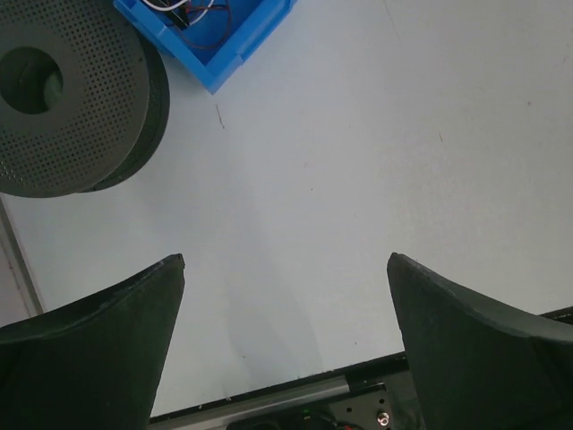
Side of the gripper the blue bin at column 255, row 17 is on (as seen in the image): left
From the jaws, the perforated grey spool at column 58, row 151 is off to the left as seen in the photo.
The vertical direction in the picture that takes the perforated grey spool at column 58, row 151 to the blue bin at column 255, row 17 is up.
